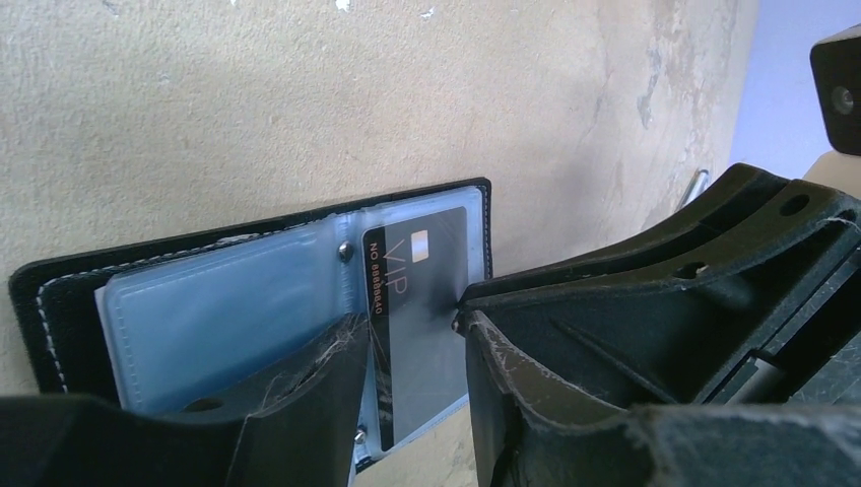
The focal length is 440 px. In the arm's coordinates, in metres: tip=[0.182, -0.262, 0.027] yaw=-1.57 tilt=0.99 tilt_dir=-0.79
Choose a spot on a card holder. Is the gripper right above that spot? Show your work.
Card holder: at (61, 293)
Going straight down, the gripper lands at: (396, 315)
Gap right in the picture: about -0.088 m
Gap up in the picture: about 0.026 m
Picture right, in the arm's axes = (cos(yaw), sin(yaw)) = (cos(-1.57), sin(-1.57)) = (0.001, -1.000)
Picture up, in the arm's axes = (-sin(yaw), cos(yaw)) = (1.000, 0.001)
Move = gap right * picture right + gap up * picture up = -0.088 * (0.001, -1.000) + 0.026 * (1.000, 0.001) = (0.026, 0.088) m
Goal = tip + move = (0.182, -0.262) + (0.026, 0.088) = (0.208, -0.174) m
Distance to move = sqrt(0.026^2 + 0.088^2) = 0.092 m
Lined up (within 0.02 m)? 0.092 >= 0.02, so no
